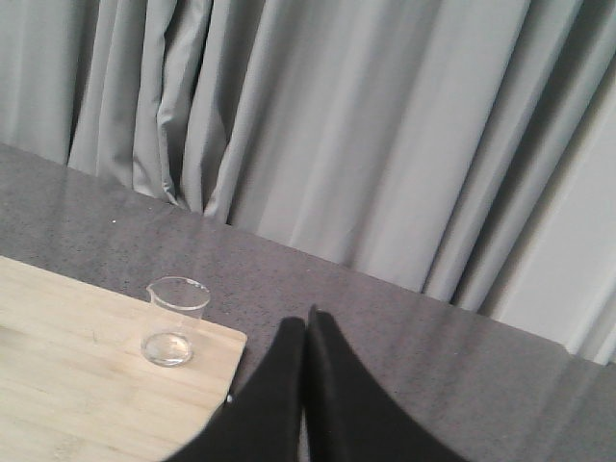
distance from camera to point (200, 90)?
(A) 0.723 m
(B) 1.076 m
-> A
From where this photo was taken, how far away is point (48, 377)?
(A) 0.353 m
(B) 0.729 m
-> A
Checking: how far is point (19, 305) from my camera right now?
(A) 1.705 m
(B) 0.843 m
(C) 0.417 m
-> C
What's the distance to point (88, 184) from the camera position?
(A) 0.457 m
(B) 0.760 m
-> B
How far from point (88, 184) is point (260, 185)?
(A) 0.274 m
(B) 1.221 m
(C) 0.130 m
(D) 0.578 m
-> A
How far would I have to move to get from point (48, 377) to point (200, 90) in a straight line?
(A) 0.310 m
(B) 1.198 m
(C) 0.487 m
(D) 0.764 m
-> C
